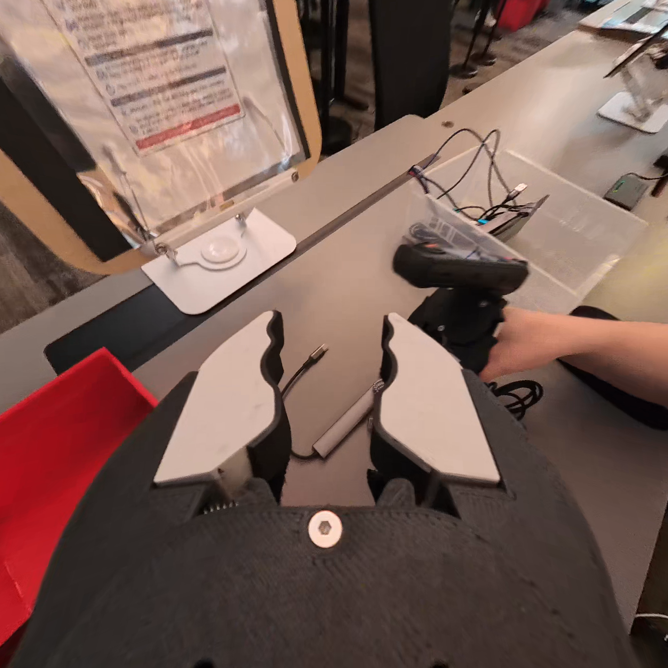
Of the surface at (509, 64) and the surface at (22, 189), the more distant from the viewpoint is the surface at (509, 64).
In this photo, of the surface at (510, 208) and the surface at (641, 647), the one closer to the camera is the surface at (641, 647).
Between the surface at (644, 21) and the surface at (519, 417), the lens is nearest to the surface at (519, 417).
